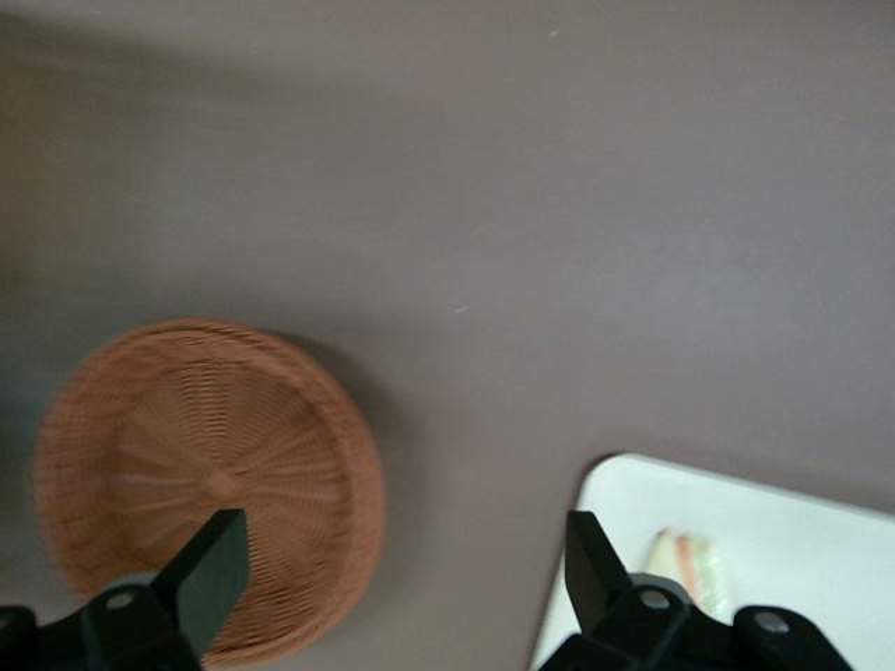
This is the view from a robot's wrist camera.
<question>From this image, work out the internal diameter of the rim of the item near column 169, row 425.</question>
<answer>0.269 metres</answer>
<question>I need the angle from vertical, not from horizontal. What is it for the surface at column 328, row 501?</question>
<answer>87 degrees</answer>
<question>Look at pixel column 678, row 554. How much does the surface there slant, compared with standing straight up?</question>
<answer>89 degrees</answer>
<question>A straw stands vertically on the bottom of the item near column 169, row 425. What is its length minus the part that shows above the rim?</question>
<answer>0.043 metres</answer>
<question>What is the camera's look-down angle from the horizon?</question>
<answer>83 degrees</answer>
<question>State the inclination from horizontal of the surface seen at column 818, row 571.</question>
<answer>0 degrees</answer>
